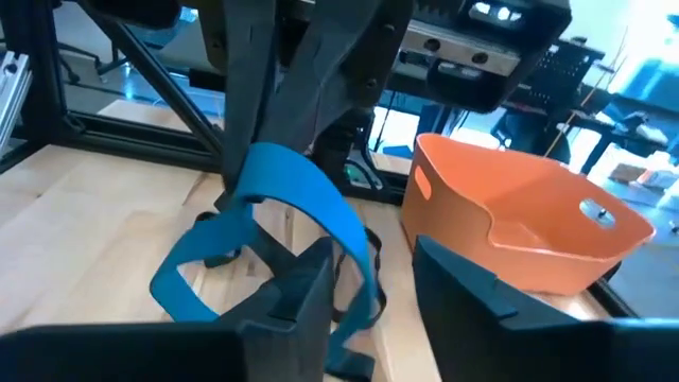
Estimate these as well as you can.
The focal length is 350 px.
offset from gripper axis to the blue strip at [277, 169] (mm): left 28, up 30
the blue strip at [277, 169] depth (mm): 86
